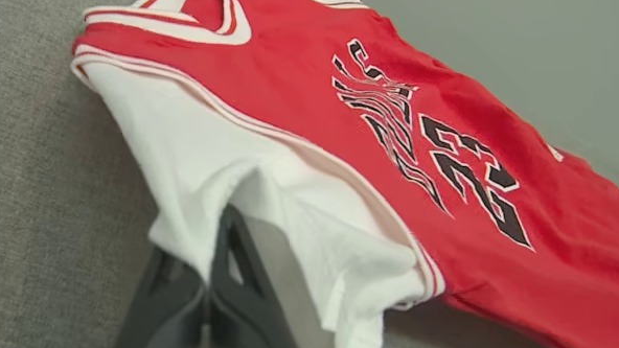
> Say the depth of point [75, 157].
177 mm.
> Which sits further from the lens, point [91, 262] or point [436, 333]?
Point [436, 333].
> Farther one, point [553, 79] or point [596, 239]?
Point [553, 79].
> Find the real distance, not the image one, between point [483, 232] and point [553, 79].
715 mm.
